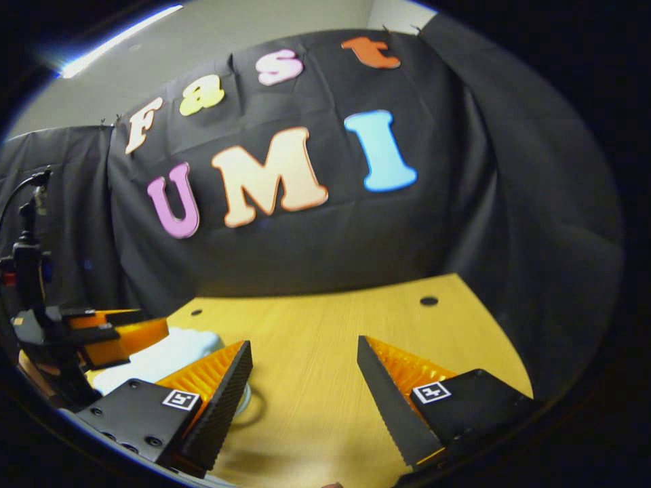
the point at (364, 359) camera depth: 13.3 centimetres
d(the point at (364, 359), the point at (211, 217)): 76.3 centimetres
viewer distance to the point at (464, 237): 72.5 centimetres
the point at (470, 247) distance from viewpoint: 72.8 centimetres
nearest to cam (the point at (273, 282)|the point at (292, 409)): the point at (292, 409)
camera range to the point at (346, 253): 71.6 centimetres
